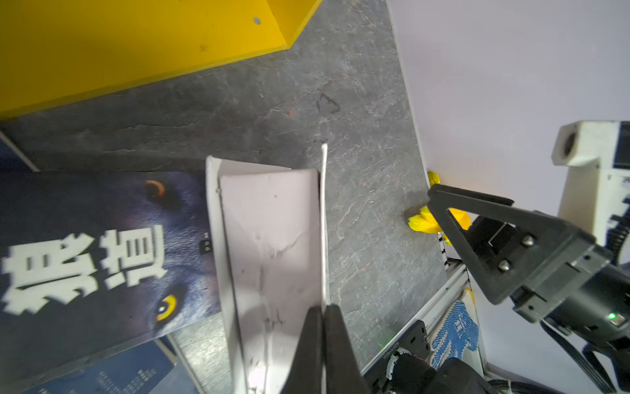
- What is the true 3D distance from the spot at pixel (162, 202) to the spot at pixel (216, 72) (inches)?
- Straight line: 6.5 inches.
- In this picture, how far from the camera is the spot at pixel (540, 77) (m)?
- The camera is 0.388 meters from the spot at pixel (540, 77).
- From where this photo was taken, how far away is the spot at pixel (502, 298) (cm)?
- I'd estimate 15.0 centimeters.
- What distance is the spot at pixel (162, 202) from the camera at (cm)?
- Roughly 22.0 centimeters from the viewpoint.
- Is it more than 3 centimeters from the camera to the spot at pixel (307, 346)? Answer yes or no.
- yes
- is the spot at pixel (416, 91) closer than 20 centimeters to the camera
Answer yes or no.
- no
